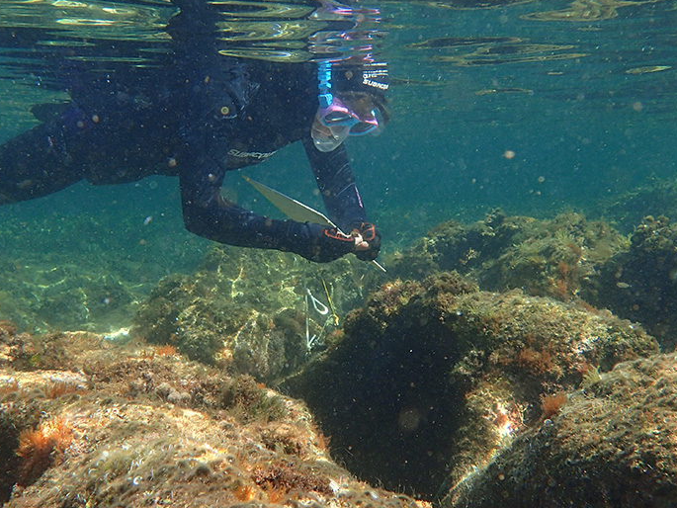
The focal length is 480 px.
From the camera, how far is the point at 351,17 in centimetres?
1295

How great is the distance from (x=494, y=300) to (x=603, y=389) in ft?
6.93

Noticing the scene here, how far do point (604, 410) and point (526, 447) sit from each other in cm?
48

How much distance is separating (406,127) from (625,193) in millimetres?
23771

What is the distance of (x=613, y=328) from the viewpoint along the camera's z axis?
4.36 meters

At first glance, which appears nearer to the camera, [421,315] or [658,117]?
[421,315]

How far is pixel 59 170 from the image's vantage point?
7.62 meters

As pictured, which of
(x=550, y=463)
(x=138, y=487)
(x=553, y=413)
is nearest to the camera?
(x=138, y=487)

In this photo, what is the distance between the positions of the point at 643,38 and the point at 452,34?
751 cm

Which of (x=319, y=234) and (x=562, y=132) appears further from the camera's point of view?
(x=562, y=132)

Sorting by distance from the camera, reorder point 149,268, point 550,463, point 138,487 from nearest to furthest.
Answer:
point 138,487
point 550,463
point 149,268

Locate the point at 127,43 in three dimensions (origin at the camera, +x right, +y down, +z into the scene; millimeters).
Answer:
(-5888, -5872, 13332)

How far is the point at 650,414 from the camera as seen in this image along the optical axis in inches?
90.1

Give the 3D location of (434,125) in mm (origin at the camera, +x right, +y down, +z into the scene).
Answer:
(9320, -12566, 46751)

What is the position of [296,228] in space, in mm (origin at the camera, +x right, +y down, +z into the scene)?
(-487, -289, 5461)

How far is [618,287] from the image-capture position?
8.22 meters

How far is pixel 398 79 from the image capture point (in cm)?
2350

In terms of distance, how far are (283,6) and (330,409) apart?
31.5 feet

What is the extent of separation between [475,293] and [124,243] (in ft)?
71.5

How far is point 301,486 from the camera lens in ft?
7.01

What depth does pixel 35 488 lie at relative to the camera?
7.99 ft

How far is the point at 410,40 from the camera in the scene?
16682 mm

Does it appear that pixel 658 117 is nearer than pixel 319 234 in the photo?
No
